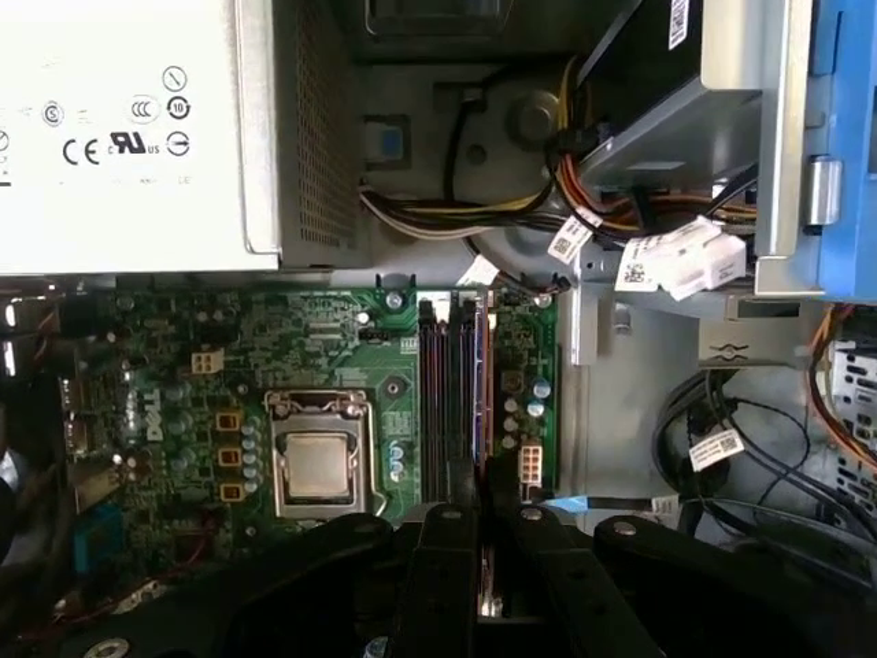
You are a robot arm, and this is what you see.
The square silver processor chip located at column 318, row 458 has a width of 0.031m.
The depth of the square silver processor chip located at column 318, row 458 is 0.269m.
